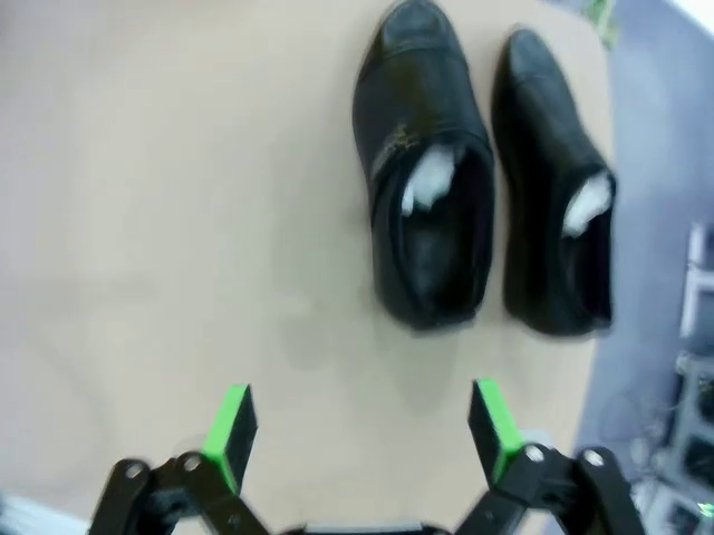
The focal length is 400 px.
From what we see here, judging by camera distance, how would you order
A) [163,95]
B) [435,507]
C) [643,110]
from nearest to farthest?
[163,95] < [435,507] < [643,110]

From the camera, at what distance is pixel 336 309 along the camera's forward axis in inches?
12.67

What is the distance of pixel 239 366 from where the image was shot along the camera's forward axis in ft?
1.03

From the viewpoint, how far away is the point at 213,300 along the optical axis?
30.7 cm

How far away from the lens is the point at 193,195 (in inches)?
11.77

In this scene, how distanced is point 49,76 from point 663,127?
2068 millimetres

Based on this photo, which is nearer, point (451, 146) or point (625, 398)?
point (451, 146)

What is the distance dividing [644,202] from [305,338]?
1669 mm

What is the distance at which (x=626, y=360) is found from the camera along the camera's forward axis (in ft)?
4.64

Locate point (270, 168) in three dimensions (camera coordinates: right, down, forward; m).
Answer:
(-0.068, -0.084, 0.306)

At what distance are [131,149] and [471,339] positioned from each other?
1.088ft

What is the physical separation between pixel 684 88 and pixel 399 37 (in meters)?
2.10

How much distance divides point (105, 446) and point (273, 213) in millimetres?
266

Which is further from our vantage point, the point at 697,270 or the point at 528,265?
the point at 697,270

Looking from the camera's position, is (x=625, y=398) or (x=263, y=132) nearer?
(x=263, y=132)

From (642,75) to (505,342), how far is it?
5.892 ft

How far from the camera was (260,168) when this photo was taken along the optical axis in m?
0.30

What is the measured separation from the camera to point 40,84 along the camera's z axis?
0.27 metres

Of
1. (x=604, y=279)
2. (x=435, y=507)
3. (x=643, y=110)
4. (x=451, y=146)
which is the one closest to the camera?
(x=451, y=146)

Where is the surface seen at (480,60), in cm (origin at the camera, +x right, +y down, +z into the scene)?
(11.2, -19.6, 32.3)

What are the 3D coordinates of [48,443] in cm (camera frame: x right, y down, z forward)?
(-30.3, 16.5, 28.9)

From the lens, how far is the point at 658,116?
1.36m

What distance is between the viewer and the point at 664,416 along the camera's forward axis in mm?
1481
